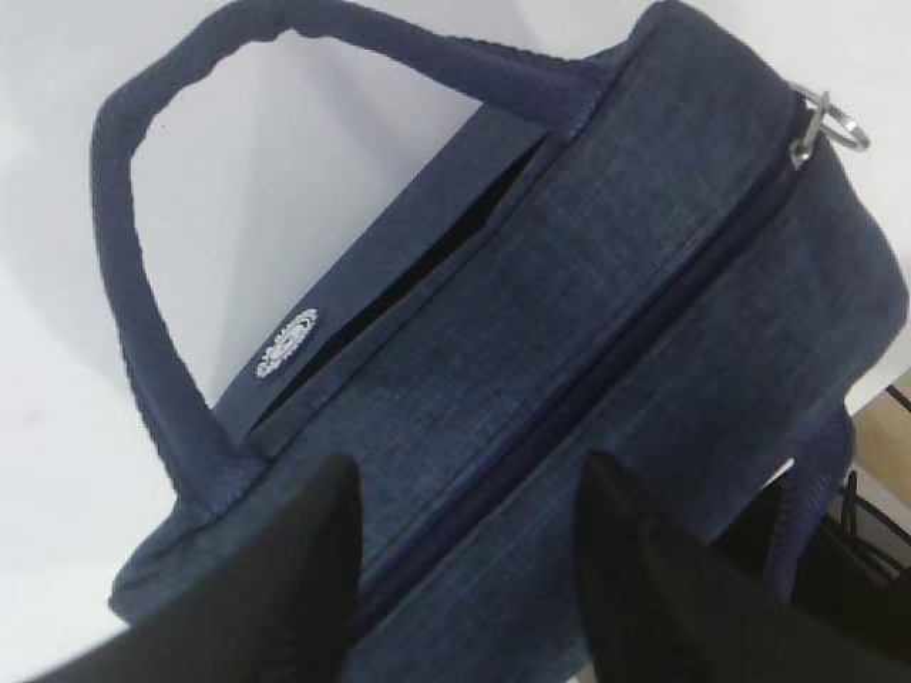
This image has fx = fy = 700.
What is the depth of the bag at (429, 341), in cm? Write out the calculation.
Physical size ≈ 19.6 cm
Opposite edges: (121, 341), (888, 341)
Size in pixels = 888 - 121 = 767 px
Distance = focal length * physical size / size in pixels = 700 * 19.6 / 767 = 17.9 cm
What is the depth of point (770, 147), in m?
0.181
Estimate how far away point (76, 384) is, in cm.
34.0
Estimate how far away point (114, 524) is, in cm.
34.7
